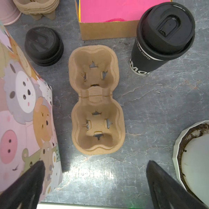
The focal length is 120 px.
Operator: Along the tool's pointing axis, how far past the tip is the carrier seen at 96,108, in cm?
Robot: 16.1
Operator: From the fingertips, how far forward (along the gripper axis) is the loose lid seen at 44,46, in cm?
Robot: 23.7
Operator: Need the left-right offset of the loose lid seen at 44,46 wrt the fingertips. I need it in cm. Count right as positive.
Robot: -12.0
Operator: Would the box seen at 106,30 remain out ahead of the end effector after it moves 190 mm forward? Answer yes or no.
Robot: yes
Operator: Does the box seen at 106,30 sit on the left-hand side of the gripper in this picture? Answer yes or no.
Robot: no
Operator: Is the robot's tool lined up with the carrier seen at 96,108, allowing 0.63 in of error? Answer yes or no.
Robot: no
